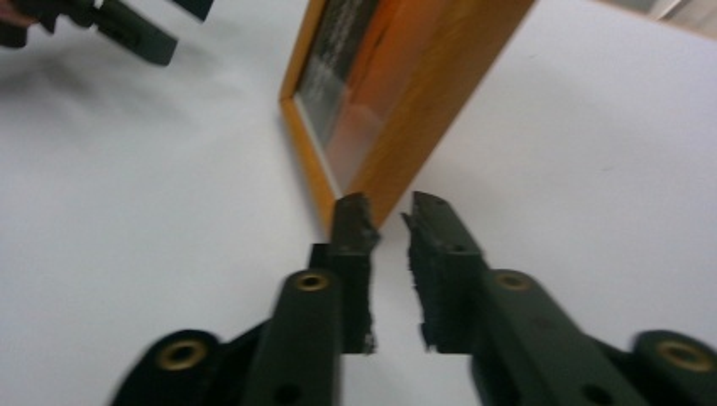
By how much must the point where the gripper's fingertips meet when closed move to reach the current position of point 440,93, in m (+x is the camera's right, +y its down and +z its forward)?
(0.019, -0.044, 0.013)

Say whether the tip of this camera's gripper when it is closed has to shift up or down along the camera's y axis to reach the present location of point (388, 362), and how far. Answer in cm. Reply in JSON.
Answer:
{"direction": "down", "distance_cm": 5.8}

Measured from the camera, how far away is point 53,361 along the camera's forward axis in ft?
0.489

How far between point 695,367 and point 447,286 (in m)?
0.038

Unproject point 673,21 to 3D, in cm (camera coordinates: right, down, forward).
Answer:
(138.1, -79.3, 159.9)

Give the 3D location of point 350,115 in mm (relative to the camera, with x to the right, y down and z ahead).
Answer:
(-3, -40, 168)

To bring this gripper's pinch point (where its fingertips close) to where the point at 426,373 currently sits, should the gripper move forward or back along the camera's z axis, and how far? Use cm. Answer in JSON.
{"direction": "forward", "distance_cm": 3.2}

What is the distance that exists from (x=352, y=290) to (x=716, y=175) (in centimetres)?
24.3

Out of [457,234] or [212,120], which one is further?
[212,120]

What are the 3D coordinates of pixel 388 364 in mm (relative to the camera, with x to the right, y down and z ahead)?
(12, 65, 147)

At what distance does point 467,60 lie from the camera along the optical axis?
118mm

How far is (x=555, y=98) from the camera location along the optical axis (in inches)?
9.95

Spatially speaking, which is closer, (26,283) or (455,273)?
(455,273)

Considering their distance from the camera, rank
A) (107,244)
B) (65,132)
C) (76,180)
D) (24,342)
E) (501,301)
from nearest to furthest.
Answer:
(501,301)
(24,342)
(107,244)
(76,180)
(65,132)

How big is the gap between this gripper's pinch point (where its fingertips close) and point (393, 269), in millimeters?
66

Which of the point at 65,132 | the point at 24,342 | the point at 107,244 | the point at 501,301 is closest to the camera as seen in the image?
the point at 501,301

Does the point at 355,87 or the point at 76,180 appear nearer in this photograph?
the point at 355,87

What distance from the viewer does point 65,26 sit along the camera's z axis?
0.321 meters

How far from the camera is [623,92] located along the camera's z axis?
25.7 cm

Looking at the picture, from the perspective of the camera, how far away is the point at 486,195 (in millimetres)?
200

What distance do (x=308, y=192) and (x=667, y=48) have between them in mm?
312

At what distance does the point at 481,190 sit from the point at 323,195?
3.46 inches

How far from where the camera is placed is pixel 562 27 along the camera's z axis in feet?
1.036

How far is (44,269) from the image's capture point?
17.6cm

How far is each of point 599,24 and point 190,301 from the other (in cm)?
38.3

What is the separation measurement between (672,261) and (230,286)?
0.682 ft

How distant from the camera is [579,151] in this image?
0.221m
